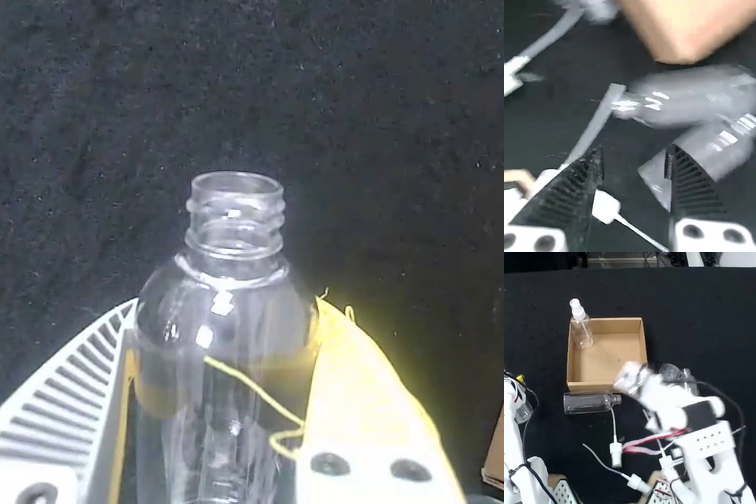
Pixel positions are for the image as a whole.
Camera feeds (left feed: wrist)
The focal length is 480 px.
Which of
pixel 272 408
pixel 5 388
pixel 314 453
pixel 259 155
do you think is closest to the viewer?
pixel 314 453

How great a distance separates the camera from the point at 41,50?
0.188m

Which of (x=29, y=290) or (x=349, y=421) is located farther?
(x=29, y=290)

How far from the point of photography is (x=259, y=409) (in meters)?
0.102

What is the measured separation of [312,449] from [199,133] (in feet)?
0.453

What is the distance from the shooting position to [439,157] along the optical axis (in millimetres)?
203

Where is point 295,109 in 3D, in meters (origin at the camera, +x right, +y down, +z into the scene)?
(0.018, -0.059, 0.198)

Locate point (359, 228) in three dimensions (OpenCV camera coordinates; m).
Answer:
(0.042, -0.009, 0.190)

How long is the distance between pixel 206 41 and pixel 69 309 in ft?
0.403

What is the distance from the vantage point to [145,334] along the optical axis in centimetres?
10.7

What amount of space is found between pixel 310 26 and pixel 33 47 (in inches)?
4.57

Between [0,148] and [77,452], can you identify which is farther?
[0,148]

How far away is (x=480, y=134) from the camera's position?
8.19 inches

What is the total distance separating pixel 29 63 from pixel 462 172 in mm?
181

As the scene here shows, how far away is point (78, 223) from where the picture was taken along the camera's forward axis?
17.3 centimetres

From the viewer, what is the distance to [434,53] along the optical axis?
215mm

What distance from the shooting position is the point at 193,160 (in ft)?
0.611

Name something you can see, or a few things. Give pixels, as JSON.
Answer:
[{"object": "uncapped bottle", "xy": [235, 220]}]
